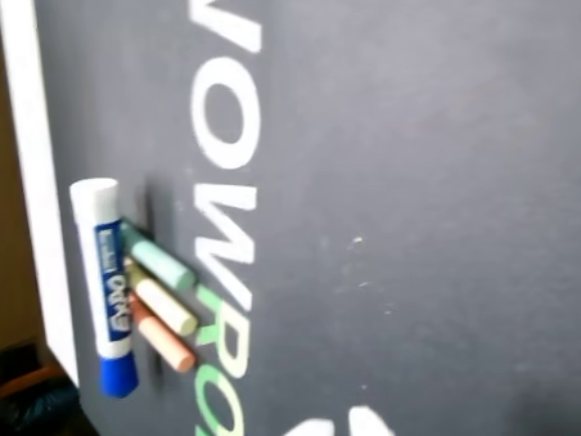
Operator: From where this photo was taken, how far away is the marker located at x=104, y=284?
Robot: From the lens, the marker located at x=104, y=284 is about 221 millimeters away.
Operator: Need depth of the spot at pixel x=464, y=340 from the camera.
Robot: The estimated depth of the spot at pixel x=464, y=340 from the camera is 109 millimeters.
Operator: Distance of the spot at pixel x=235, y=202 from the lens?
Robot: From where the picture was taken, the spot at pixel x=235, y=202 is about 169 millimeters away.
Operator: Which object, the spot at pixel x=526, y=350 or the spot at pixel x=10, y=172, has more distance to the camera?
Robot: Of the spot at pixel x=526, y=350 and the spot at pixel x=10, y=172, the one farther from the camera is the spot at pixel x=10, y=172.
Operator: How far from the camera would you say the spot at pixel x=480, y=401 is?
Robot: The range from the camera to the spot at pixel x=480, y=401 is 109 millimeters.
